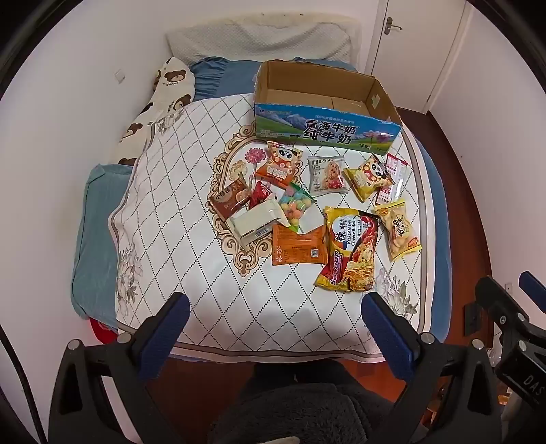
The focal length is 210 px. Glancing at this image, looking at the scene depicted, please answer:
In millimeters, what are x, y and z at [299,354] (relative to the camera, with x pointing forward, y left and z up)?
(437, -52, -284)

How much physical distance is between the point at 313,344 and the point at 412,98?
2468mm

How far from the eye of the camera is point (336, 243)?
1.426 feet

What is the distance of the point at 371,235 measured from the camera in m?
0.420

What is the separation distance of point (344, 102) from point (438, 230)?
499mm

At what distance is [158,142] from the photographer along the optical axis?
52.8cm

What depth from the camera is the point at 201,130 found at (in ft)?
1.703

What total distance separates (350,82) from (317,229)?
1.615 ft

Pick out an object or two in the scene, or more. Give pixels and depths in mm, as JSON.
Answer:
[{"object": "cardboard milk box", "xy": [328, 128], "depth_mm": 452}]

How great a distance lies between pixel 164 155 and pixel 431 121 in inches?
104.51

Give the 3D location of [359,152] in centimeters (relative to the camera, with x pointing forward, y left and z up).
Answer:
(51.4, -22.1, 21.6)

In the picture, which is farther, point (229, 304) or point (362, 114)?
point (362, 114)

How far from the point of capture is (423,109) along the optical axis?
170.3 centimetres

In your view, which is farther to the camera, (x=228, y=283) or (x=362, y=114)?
(x=362, y=114)

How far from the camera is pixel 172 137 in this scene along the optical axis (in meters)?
0.523

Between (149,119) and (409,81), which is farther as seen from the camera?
(409,81)

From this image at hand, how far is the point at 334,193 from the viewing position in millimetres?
487

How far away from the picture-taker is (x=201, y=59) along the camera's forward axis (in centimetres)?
119.5
